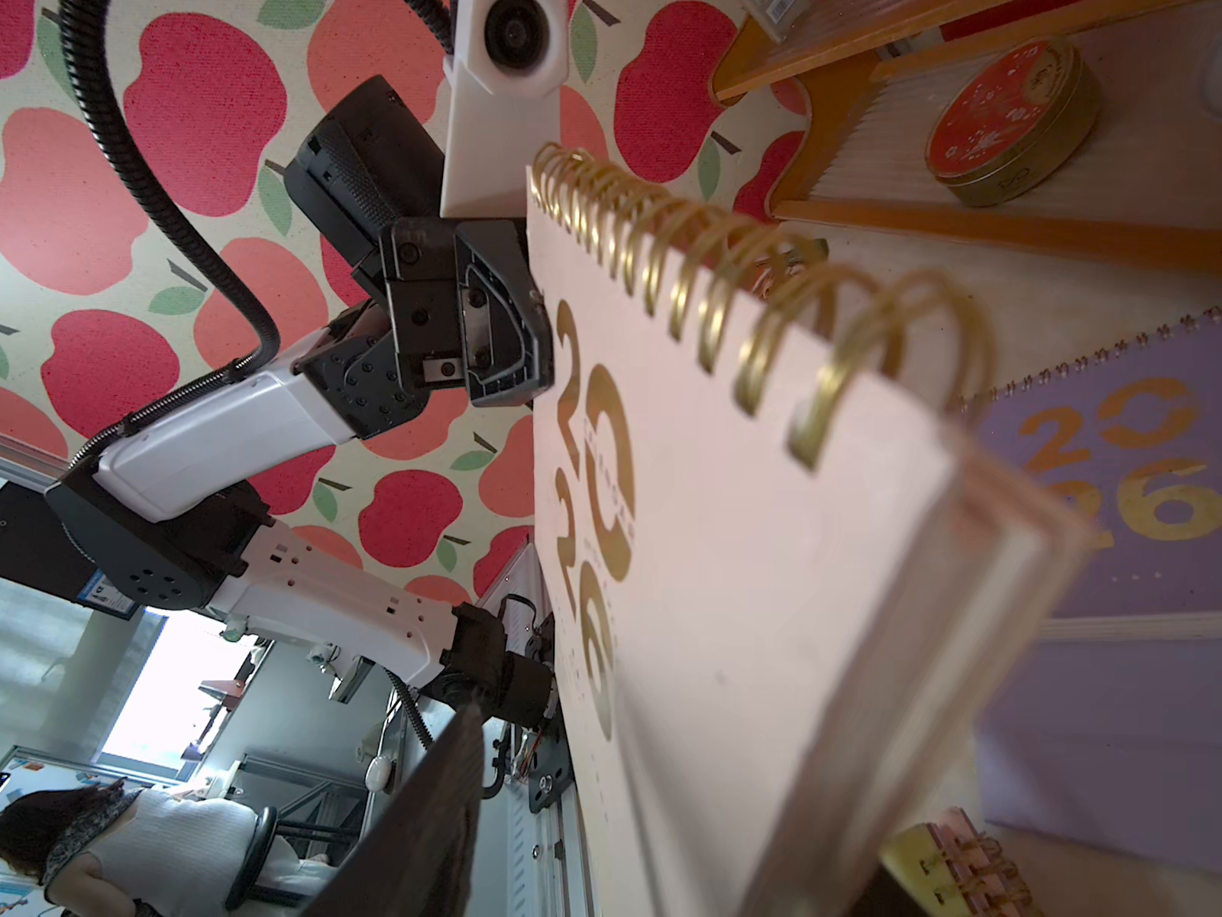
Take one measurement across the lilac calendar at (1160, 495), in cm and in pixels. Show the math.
Real size: about 13.9 cm
Endpoints: (1153, 329), (1166, 612)
Size in the image = sqrt((1166 - 1153)^2 + (612 - 329)^2) = 283 px
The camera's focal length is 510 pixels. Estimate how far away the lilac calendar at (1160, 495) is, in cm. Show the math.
Depth = focal length * real size / size in the image = 510 * 13.9 / 283 = 25.0 cm
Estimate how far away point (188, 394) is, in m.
0.319
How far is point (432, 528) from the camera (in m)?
0.855
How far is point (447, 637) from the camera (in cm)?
49.7
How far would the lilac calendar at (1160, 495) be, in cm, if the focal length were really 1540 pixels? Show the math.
Depth = focal length * real size / size in the image = 1540 * 13.9 / 283 = 75.6 cm
